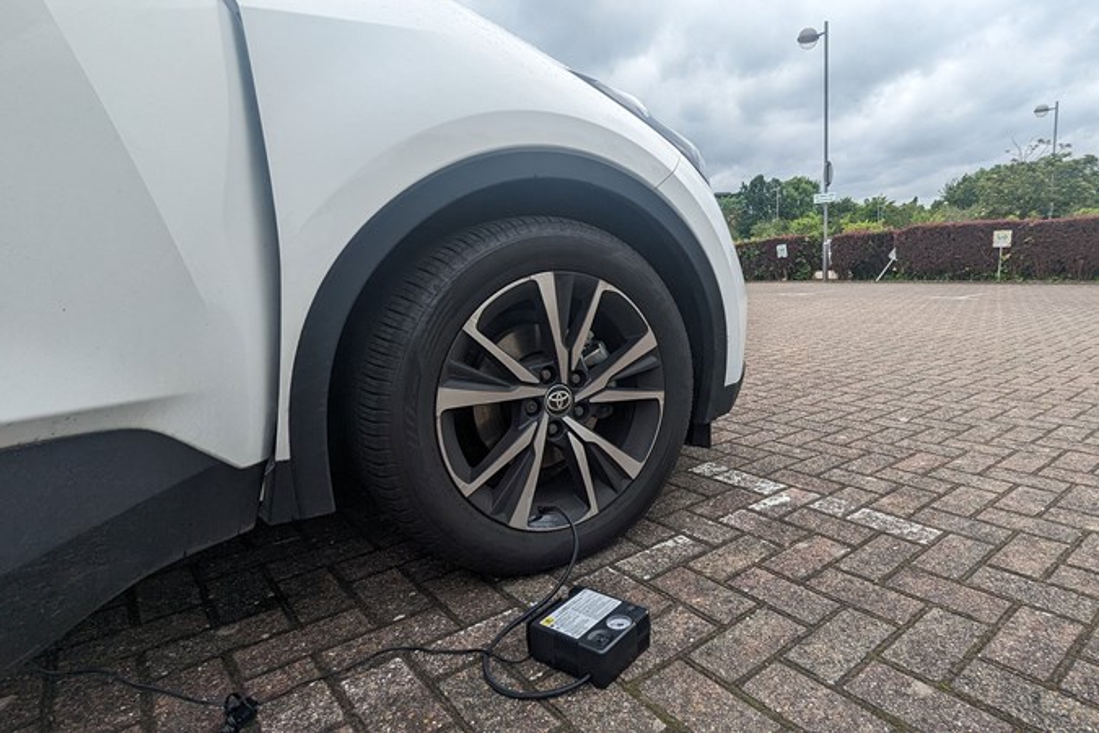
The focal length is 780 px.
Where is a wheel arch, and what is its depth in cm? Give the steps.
Pixel: (469, 209)
Opposite edges: (293, 368), (671, 209)
Size in the image = √((671 − 293)² + (368 − 209)²) = 410 px
Actual size ≈ 72.5 cm
Depth = focal length × actual size ÷ size in the image = 780 × 72.5 ÷ 410 = 137.9 cm
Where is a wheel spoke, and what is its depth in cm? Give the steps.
Pixel: (529, 478)
Opposite edges: (518, 528), (546, 414)
Size in the image = √((546 − 518)² + (528 − 414)²) = 117 px
Actual size ≈ 21.8 cm
Depth = focal length × actual size ÷ size in the image = 780 × 21.8 ÷ 117 = 145.3 cm
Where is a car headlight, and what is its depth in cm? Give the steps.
Pixel: (652, 122)
Opposite edges: (573, 72), (709, 178)
Size in the image = √((709 − 573)² + (178 − 72)²) = 172 px
Actual size ≈ 39.2 cm
Depth = focal length × actual size ÷ size in the image = 780 × 39.2 ÷ 172 = 177.8 cm
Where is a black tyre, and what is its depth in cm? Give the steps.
Pixel: (521, 393)
Opposite edges: (414, 536), (629, 250)
Size in the image = √((629 − 414)² + (536 − 250)²) = 358 px
Actual size ≈ 66.5 cm
Depth = focal length × actual size ÷ size in the image = 780 × 66.5 ÷ 358 = 144.9 cm
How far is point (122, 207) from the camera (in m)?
1.046
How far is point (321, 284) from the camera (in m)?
1.233
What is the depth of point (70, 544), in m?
1.048
